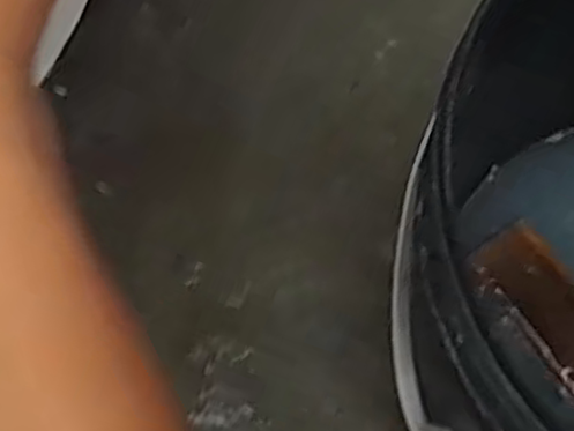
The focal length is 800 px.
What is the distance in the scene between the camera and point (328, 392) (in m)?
0.636

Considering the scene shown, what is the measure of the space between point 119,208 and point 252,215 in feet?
0.365

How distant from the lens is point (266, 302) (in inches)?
26.09

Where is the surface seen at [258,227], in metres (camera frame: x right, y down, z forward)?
(-0.023, 0.012, 0.687)

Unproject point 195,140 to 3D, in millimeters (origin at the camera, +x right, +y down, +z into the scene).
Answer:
(-77, -62, 718)

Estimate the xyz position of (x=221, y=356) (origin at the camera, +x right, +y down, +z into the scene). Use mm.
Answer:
(-52, 116, 649)

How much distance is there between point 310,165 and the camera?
705mm

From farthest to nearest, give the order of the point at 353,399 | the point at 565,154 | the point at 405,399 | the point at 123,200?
1. the point at 123,200
2. the point at 353,399
3. the point at 565,154
4. the point at 405,399

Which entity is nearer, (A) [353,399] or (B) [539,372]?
(B) [539,372]

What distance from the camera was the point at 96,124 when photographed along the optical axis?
71.9 cm

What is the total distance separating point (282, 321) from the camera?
2.157ft

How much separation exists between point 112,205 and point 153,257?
5.9 centimetres

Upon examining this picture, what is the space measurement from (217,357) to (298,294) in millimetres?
84

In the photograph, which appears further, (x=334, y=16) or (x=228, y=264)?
(x=334, y=16)

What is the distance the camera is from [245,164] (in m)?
0.708

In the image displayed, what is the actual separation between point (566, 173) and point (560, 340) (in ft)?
0.359

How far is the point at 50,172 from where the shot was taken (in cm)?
26.5

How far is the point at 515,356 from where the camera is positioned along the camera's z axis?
1.576 ft

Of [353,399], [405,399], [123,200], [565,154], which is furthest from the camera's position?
[123,200]

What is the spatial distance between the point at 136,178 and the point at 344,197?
178 millimetres

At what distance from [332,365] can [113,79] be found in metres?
0.316

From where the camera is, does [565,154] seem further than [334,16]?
No

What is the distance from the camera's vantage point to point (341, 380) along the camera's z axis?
638 millimetres
